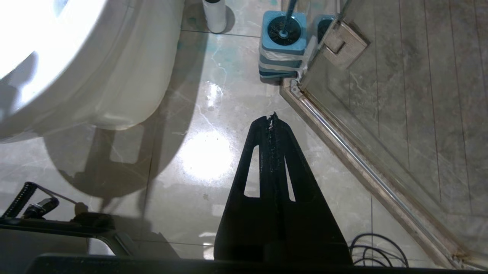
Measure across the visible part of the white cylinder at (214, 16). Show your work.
True size ~ 5.5 cm
Endpoints: (205, 16), (225, 16)
Apparent size = 225 - 205 = 20 px
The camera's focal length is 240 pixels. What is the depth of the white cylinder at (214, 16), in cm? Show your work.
Distance from the camera = focal length * true size / apparent size = 240 * 5.5 / 20 = 66.0 cm
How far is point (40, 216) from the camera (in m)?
0.493
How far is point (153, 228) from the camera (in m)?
0.591
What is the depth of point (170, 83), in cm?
68.2
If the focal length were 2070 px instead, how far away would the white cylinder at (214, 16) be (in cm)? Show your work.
Distance from the camera = focal length * true size / apparent size = 2070 * 5.5 / 20 = 569.2 cm
